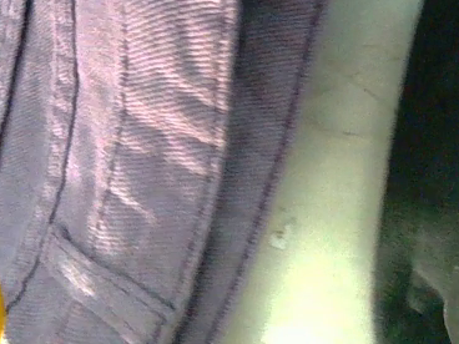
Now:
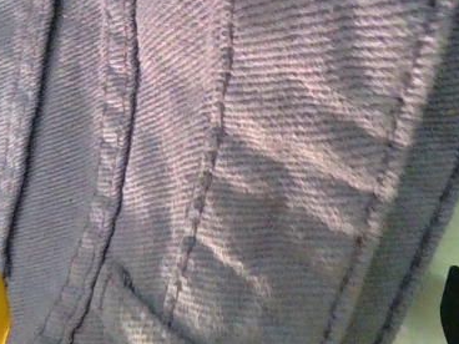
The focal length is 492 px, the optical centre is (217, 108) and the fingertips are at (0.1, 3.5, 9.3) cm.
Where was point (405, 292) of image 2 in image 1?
[257, 229]
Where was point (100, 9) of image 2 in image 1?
[53, 38]
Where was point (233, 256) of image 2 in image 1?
[132, 198]
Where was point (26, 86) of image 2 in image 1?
out of view
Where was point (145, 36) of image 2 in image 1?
[80, 55]
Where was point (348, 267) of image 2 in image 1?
[202, 197]
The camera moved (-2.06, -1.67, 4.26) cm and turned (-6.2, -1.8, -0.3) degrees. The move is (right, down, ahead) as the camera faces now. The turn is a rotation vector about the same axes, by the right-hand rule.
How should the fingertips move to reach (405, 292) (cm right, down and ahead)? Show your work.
In image 1: (257, 229)
Lens distortion: small
With the camera's turn undone = (257, 229) rotated by (6.2, 1.8, 0.3) degrees = (271, 174)
Disparity in x = 271 − 405 = -134 px
Pixels from centre = 271 − 217 = 54 px
Depth = (focal length × move right − pixels from centre × move ahead) / disparity = (492 × (-2.06) − 54 × 4.26) / (-134) = (-1013.52 − 230.04) / (-134) = -1243.56 / (-134) = 9.3 cm
Right of the camera = (x − centre x) × depth / focal length = (405 − 217) × 9.3 / 492 = 3.6 cm
Down from the camera = (y − centre y) × depth / focal length = (292 − 108) × 9.3 / 492 = 3.5 cm
Offset = (right, down, depth) − fingertips = (3.6, 3.5, 9.3) − (0.1, 3.5, 9.3) = (3.5, 0.0, 0.0) cm
Between the fingers? maybe
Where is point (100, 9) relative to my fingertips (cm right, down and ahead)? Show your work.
In image 1: (53, 38)
Lens distortion: small
With the camera's turn undone = (53, 38) rotated by (6.2, 1.8, 0.3) degrees = (67, -17)
Disparity in x = 67 − 100 = -33 px
Pixels from centre = 67 − 217 = -150 px
Depth = (focal length × move right − pixels from centre × move ahead) / disparity = (492 × (-2.06) − (-150) × 4.26) / (-33) = (-1013.52 − (-639)) / (-33) = -374.52 / (-33) = 11.3 cm
Right of the camera = (x − centre x) × depth / focal length = (100 − 217) × 11.3 / 492 = -2.7 cm
Down from the camera = (y − centre y) × depth / focal length = (9 − 108) × 11.3 / 492 = -2.3 cm
Offset = (right, down, depth) − fingertips = (-2.7, -2.3, 11.3) − (0.1, 3.5, 9.3) = (-2.8, -5.8, 2.0) cm
Between the fingers? no
